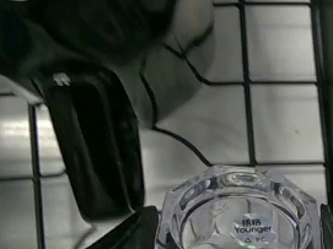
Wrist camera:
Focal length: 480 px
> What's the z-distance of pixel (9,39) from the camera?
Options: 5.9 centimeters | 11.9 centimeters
11.9 centimeters
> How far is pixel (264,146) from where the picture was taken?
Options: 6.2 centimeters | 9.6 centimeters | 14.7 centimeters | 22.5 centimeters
22.5 centimeters
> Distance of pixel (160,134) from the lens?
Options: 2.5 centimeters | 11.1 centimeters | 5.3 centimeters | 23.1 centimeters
23.1 centimeters
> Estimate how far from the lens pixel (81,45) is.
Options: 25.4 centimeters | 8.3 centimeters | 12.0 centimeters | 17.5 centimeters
12.0 centimeters
